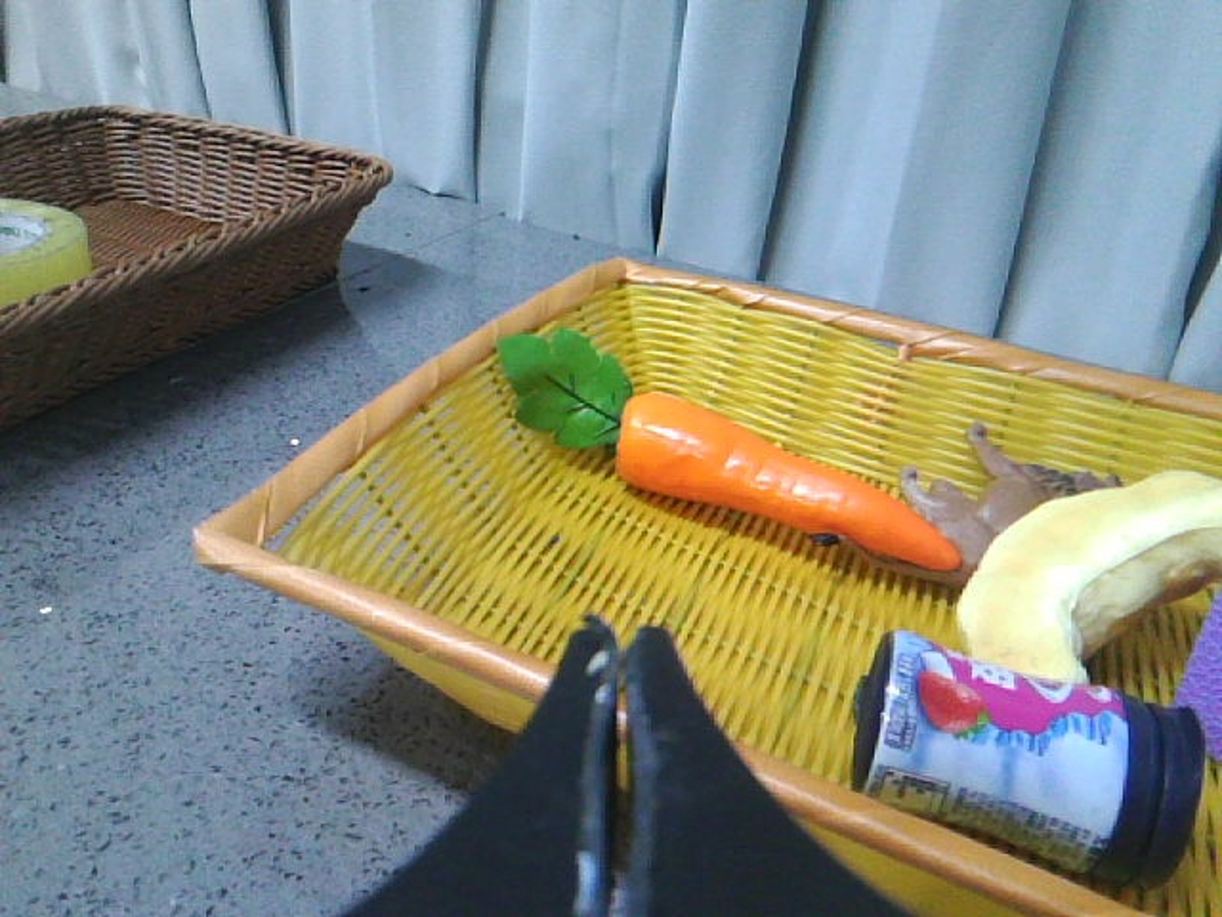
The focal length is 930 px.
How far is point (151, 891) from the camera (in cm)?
23.2
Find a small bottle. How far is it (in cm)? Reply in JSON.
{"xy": [1083, 774], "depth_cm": 23.5}
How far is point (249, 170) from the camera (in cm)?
59.7
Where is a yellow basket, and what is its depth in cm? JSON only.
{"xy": [434, 524], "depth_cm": 32.7}
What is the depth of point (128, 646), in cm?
30.0
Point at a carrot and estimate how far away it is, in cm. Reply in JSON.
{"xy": [684, 449], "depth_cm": 37.1}
